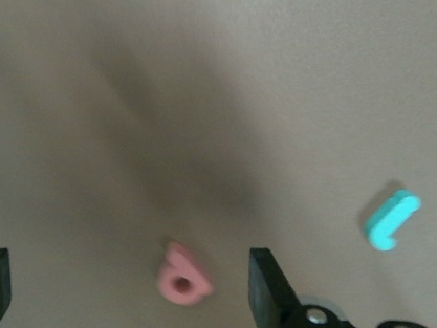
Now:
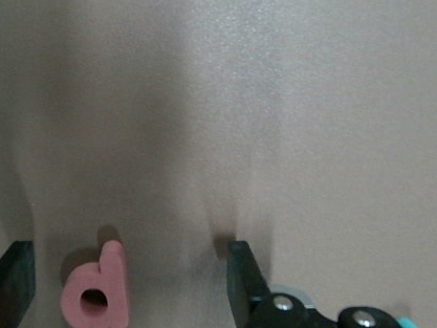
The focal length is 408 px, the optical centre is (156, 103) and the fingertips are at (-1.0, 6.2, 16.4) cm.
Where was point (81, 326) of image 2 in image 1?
[180, 301]
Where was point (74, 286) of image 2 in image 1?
[163, 277]
